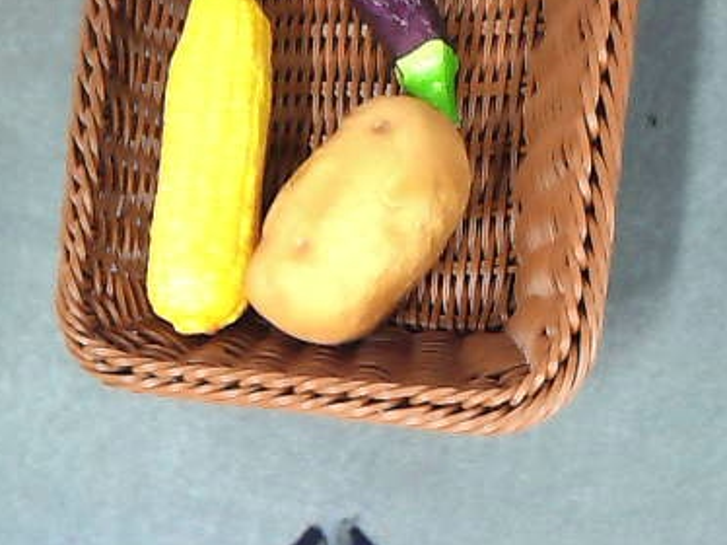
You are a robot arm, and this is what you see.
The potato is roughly 56 millimeters across.
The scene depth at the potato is 284 millimeters.
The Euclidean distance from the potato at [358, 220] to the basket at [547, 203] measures 65 millimeters.
